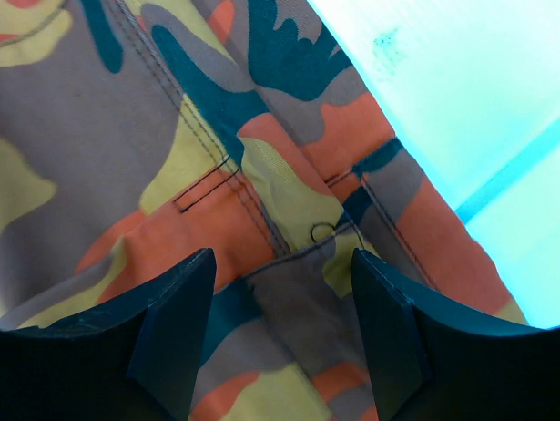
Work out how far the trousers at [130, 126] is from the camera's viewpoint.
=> About 15.8 cm
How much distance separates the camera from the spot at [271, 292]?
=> About 15.9 cm
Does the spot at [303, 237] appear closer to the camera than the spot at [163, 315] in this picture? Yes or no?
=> No
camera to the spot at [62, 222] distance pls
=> About 16.3 cm
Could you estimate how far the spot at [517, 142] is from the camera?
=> About 16.1 cm
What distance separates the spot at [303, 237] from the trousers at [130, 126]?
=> About 9.1 cm
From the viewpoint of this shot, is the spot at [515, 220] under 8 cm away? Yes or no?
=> No
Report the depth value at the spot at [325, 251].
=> About 15.5 cm
